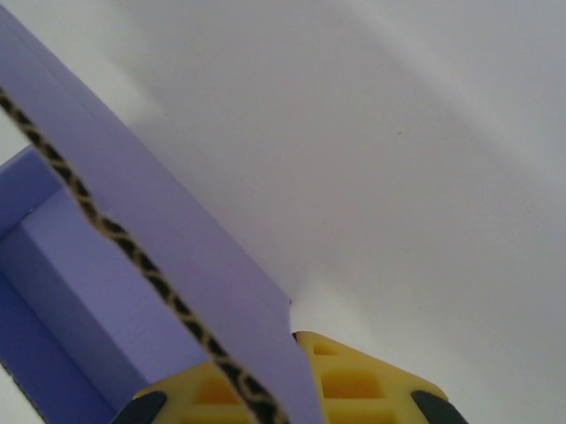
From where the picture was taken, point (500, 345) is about 201 mm away.
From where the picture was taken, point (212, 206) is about 214 mm away.
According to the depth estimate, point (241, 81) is 228 mm from the camera.
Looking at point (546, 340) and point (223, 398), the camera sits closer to point (223, 398).
